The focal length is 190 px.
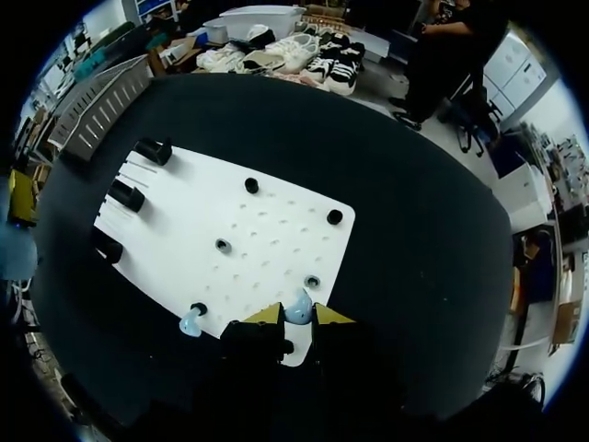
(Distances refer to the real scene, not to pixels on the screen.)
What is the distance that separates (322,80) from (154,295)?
774 millimetres

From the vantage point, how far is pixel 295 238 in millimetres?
169

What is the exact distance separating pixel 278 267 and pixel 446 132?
7.500 feet

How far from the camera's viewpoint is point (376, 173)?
0.672 ft

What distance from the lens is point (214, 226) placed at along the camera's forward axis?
0.541ft

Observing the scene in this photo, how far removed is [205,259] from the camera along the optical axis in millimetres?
157

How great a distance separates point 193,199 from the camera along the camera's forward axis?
0.555 feet

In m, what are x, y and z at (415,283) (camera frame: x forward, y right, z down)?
(0.177, 0.126, 0.056)

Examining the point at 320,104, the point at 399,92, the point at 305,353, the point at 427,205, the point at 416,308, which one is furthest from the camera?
the point at 399,92

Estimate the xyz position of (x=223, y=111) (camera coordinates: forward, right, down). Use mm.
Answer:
(211, -101, -160)

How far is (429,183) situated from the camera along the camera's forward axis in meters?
0.212

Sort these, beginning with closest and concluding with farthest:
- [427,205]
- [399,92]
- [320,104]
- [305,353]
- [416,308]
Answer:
1. [305,353]
2. [416,308]
3. [427,205]
4. [320,104]
5. [399,92]

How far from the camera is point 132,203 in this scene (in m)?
0.137

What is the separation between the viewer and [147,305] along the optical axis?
0.144 metres

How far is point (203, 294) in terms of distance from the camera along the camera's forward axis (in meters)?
0.149

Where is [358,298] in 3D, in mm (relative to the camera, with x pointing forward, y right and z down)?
(168, 56, 63)

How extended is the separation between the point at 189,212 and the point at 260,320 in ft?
0.430

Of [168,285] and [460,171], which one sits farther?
[460,171]

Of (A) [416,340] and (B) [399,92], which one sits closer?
(A) [416,340]

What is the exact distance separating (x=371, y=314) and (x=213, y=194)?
19.0 cm

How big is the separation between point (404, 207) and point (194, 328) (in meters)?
0.235

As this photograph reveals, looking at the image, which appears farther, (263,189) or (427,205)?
(427,205)

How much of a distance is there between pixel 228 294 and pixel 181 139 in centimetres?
19.7
